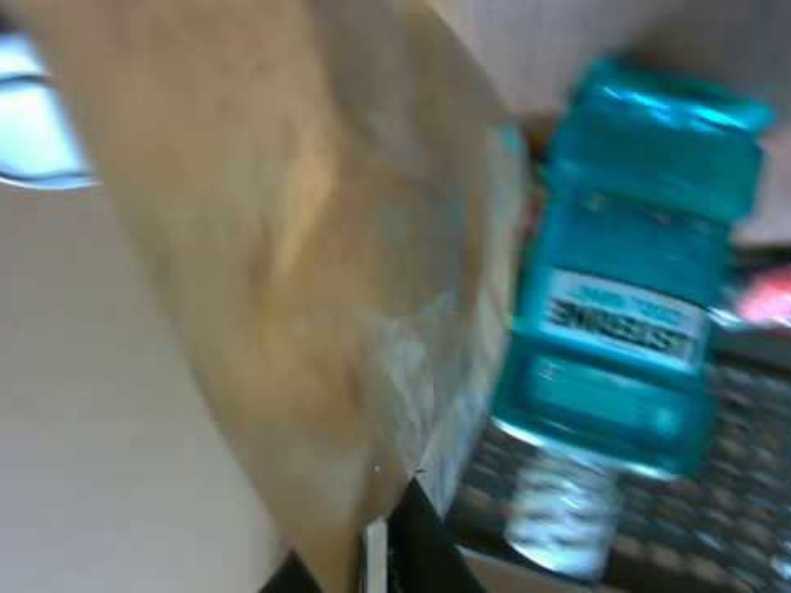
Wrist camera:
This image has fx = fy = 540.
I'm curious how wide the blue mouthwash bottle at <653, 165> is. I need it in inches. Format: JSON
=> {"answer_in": 2.7}
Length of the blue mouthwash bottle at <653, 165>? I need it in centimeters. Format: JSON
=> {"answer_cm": 13.4}
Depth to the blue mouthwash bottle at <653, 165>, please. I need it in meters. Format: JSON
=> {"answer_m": 0.189}
